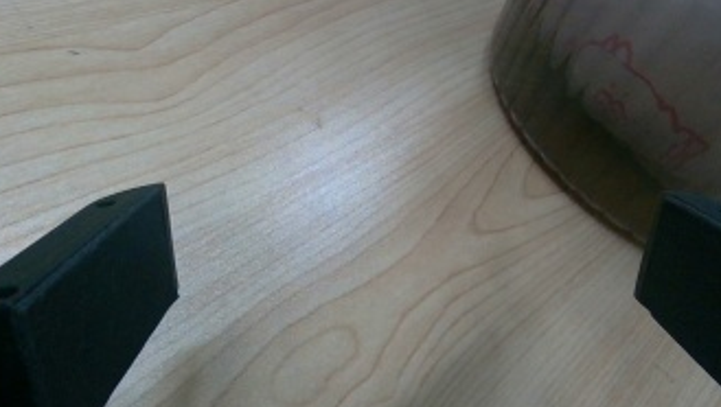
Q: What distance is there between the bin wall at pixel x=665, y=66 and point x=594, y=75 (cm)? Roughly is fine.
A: 2 centimetres
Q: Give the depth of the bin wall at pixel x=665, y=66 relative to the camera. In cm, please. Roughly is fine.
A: 13 centimetres
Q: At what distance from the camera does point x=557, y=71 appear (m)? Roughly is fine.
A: 0.16 metres
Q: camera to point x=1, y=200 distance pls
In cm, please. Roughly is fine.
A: 12 centimetres
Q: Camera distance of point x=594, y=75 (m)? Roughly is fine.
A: 0.15 metres
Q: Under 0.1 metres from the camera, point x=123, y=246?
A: Yes
